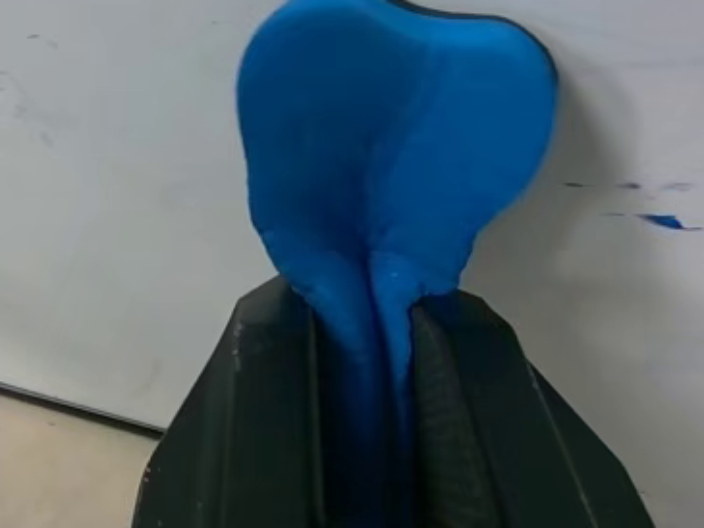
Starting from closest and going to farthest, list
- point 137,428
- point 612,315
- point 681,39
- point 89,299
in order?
1. point 681,39
2. point 612,315
3. point 89,299
4. point 137,428

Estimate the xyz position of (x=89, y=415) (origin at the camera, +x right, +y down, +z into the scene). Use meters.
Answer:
(-0.059, 0.034, 0.166)

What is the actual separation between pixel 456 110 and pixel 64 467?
0.392 feet

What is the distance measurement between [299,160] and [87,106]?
0.038m

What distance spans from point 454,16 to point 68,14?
5.0 cm

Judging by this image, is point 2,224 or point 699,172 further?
point 2,224

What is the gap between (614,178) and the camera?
0.095 m

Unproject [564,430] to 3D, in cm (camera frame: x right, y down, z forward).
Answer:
(1.8, 1.5, 7.0)

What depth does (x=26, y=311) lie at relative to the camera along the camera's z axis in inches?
5.53

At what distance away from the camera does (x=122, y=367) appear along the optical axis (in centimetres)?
14.5

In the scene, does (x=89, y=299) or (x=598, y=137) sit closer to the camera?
(x=598, y=137)

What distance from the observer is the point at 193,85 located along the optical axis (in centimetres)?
9.7

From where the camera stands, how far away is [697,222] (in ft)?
0.317

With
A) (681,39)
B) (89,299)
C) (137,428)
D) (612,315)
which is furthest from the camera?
(137,428)

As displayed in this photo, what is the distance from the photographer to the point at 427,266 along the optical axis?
0.292 feet

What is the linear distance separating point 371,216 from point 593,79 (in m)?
0.029

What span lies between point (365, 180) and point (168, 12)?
0.033 meters

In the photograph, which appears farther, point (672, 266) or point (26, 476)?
point (26, 476)

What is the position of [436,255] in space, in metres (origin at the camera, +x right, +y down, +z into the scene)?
(0.009, -0.001, 0.089)

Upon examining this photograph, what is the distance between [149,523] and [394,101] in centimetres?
5.0

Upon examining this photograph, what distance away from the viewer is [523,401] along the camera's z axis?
71mm

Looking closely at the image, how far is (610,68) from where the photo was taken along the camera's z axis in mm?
86

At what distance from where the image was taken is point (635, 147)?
0.092 metres
